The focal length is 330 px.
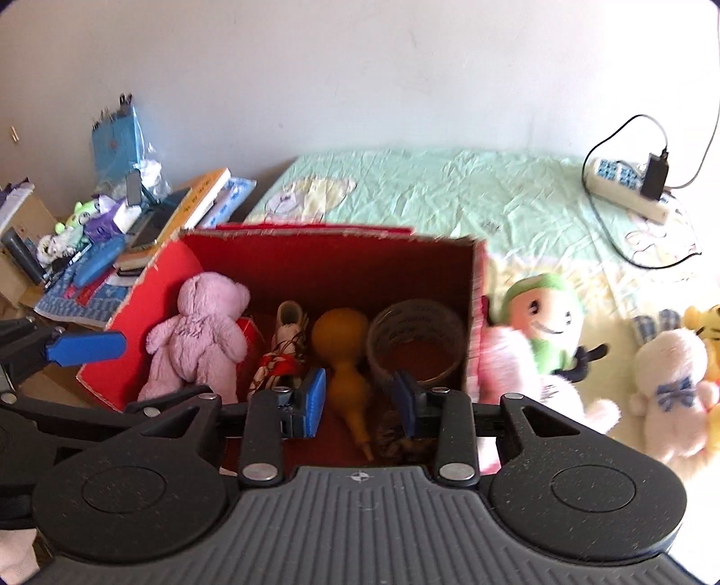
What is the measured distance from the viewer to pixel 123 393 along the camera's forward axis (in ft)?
0.784

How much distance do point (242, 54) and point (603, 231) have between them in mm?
711

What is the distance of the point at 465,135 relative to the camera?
561 millimetres

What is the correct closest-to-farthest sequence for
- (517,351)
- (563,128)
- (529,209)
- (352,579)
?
1. (352,579)
2. (517,351)
3. (529,209)
4. (563,128)

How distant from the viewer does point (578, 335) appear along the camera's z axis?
229mm

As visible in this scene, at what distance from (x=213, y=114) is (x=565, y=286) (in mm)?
757

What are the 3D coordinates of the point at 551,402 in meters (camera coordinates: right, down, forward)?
(0.109, 0.063, 0.163)

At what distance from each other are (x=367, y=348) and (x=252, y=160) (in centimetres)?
63.1

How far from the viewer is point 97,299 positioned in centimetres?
50.1

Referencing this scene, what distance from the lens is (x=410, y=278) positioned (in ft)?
0.893

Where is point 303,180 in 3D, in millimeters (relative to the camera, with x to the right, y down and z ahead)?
(-107, -208, 593)

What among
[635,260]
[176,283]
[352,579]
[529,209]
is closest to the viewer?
[352,579]

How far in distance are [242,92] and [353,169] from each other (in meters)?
0.307

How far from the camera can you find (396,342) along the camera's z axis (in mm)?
321

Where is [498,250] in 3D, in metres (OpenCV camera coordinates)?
(0.172, -0.053, 0.395)

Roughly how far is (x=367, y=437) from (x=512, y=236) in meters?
0.314

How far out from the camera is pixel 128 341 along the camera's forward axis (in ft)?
0.825

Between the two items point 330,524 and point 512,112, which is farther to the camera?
point 512,112

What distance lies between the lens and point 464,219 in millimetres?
445

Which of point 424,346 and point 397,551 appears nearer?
point 397,551

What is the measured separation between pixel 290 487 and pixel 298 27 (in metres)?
0.666

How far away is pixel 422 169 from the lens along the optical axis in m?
0.551
